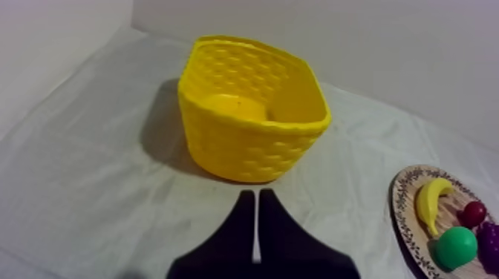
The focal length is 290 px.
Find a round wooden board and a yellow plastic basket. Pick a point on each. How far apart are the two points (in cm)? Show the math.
Round wooden board: at (414, 175), depth ≈ 48.8 cm
Yellow plastic basket: at (255, 110), depth ≈ 52.2 cm
Gap in the image plane ≈ 33.2 cm
Depth gap = 52.2 - 48.8 = 3.4 cm
Distance = √(gap in the image plane² + depth gap²) = √(33.2² + 3.4²) = 33.4 cm
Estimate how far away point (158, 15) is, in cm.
64.1
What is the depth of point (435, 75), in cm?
65.4
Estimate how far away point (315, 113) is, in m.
0.38
